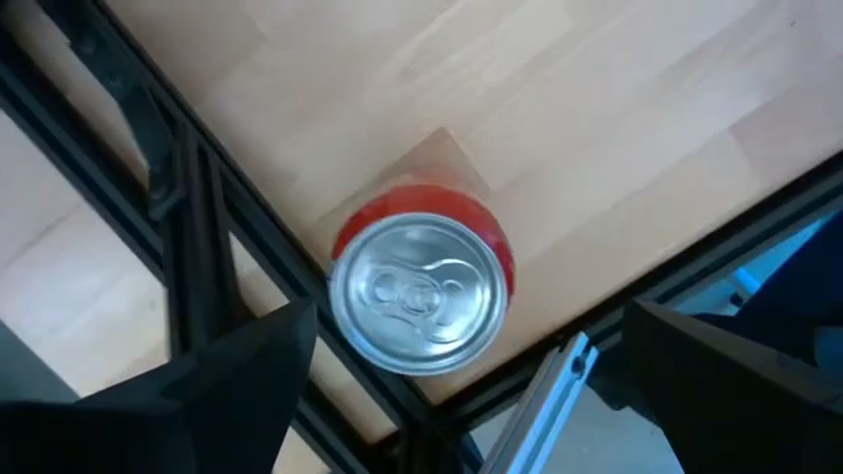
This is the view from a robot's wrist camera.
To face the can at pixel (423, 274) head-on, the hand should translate one centimetre left and zero centimetres up.
